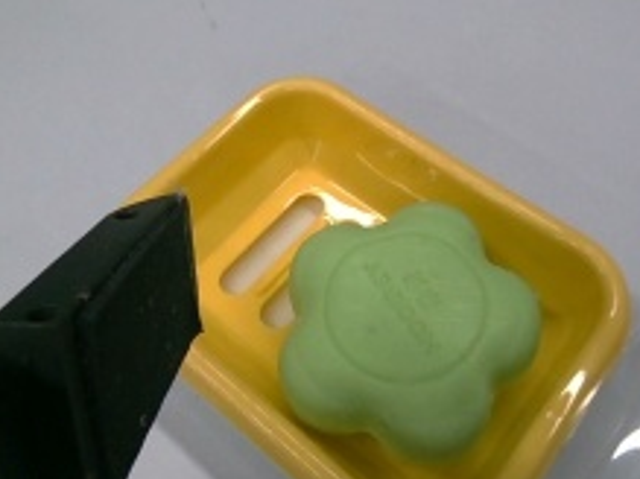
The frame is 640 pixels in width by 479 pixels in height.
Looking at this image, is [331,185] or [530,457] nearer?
[530,457]

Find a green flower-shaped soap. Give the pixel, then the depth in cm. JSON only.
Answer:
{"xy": [410, 328], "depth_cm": 14.7}

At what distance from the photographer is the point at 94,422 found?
0.071 m

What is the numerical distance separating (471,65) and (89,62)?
15.7 cm

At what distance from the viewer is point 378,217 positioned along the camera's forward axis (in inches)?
8.08

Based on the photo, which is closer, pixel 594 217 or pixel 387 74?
pixel 594 217

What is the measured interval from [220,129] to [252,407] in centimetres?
8.6

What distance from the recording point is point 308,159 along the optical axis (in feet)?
0.708

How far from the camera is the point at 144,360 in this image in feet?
0.267

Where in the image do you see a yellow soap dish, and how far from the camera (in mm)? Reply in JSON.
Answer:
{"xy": [580, 296], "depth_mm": 166}

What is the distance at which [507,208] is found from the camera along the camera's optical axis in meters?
0.172

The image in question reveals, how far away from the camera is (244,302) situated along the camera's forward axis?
7.73 inches

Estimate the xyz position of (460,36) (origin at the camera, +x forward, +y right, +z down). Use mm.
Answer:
(253, 58, -83)

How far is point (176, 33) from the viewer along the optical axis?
0.890 ft

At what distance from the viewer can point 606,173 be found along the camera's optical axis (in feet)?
0.701

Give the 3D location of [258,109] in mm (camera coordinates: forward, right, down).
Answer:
(201, -19, -41)

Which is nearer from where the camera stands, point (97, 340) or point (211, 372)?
point (97, 340)

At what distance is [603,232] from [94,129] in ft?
0.621
